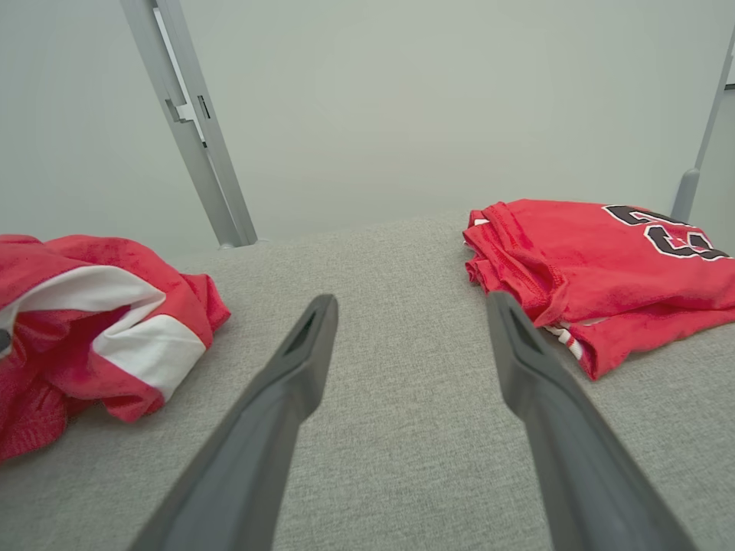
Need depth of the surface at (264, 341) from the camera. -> ~0.279 m
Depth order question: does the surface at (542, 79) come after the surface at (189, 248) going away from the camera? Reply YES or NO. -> NO
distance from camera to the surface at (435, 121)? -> ~0.660 m
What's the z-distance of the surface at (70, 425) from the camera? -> ~0.241 m
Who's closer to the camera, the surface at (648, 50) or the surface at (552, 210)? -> The surface at (552, 210)
